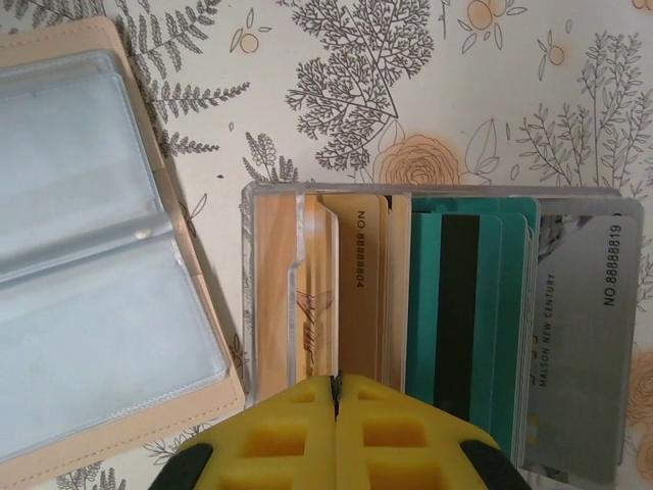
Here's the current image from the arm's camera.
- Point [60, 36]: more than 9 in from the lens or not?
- No.
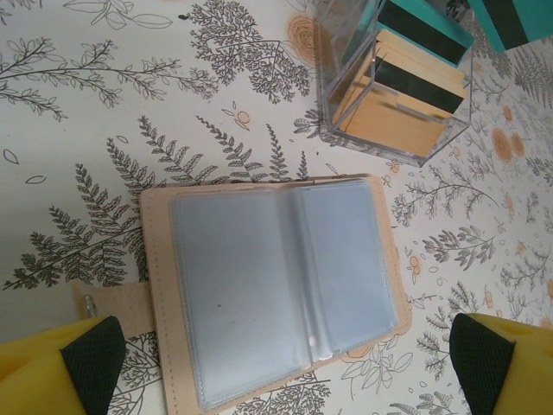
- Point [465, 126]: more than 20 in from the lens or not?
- No.
